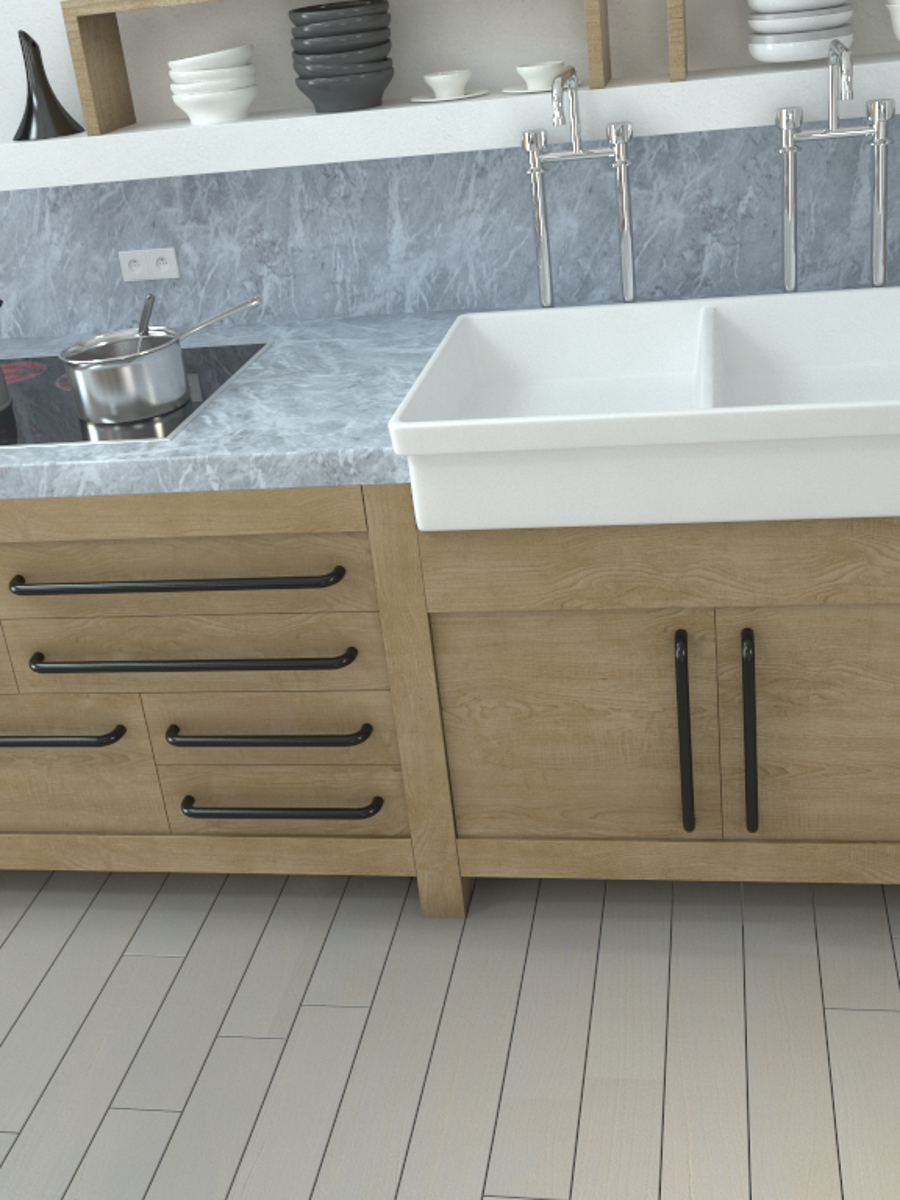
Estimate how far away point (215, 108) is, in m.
2.897
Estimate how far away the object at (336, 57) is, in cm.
284.6
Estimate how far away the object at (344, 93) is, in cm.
287.3
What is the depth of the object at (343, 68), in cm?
286.3
